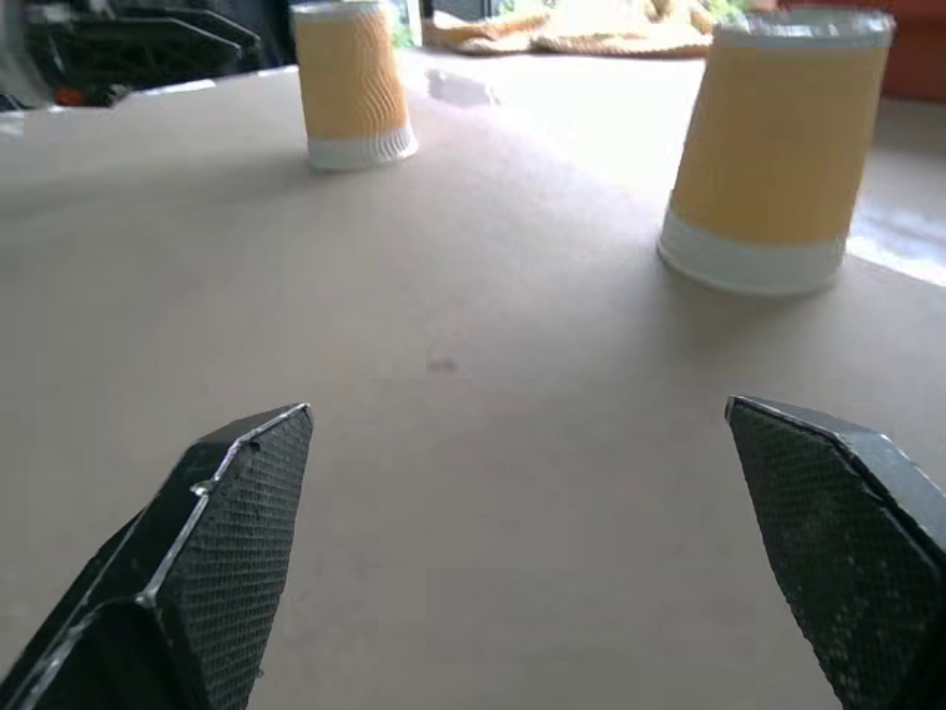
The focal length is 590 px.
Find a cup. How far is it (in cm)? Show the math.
Position in the image: (352, 92)
Endpoints: (302, 89), (398, 78)
Size in the image = sqrt((398 - 302)**2 + (89 - 78)**2) = 97 px
Physical size ~ 5.7 cm
Depth = focal length * physical size / size in the image = 590 * 5.7 / 97 = 34.7 cm
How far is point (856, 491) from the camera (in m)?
0.07
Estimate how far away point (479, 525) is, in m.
0.15
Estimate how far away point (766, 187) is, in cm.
20.5
